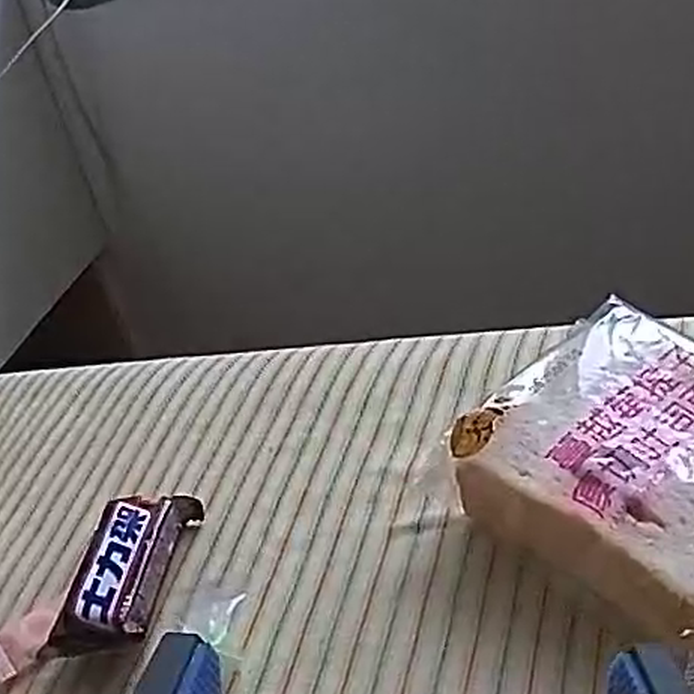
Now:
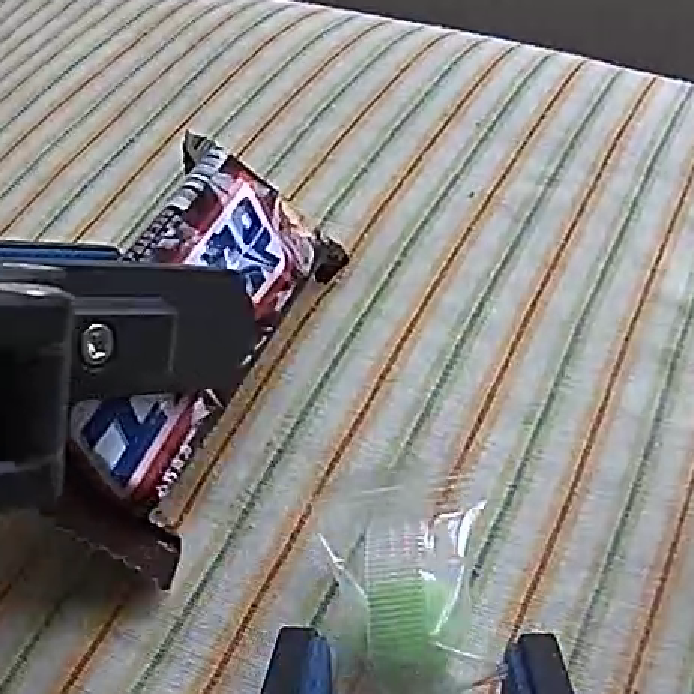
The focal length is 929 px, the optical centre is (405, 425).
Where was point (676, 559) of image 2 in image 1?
[375, 590]
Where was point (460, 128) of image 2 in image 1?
[262, 413]
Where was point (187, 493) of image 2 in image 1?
[152, 619]
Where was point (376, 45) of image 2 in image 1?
[216, 376]
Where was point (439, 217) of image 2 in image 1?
[255, 464]
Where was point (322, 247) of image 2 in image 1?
[196, 495]
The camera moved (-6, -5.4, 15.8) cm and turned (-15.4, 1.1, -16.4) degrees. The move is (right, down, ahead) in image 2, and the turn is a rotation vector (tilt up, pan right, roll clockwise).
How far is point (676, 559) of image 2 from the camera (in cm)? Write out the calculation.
Same point in image 1: (375, 590)
Lens distortion: too large to triangulate
Estimated depth: about 13.8 cm
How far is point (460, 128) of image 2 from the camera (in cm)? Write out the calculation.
Same point in image 1: (262, 413)
Lens distortion: too large to triangulate
Estimated depth: about 20.4 cm
